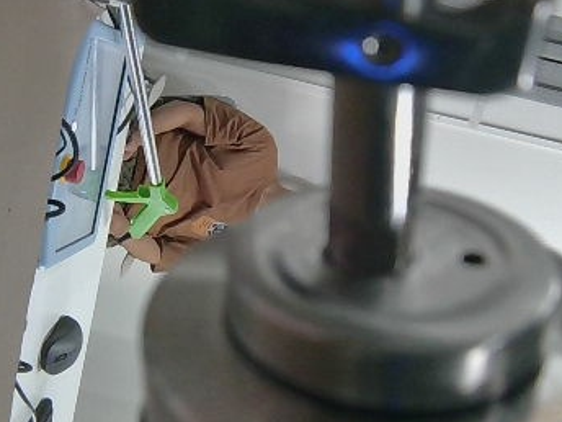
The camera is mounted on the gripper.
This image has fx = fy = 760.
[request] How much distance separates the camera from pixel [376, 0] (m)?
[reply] 0.127 m
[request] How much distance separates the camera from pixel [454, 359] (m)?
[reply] 0.124 m
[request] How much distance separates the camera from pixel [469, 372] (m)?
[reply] 0.125 m
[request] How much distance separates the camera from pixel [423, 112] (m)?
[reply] 0.137 m
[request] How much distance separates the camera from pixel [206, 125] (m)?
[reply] 2.225 m
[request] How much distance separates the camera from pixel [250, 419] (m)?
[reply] 0.128 m
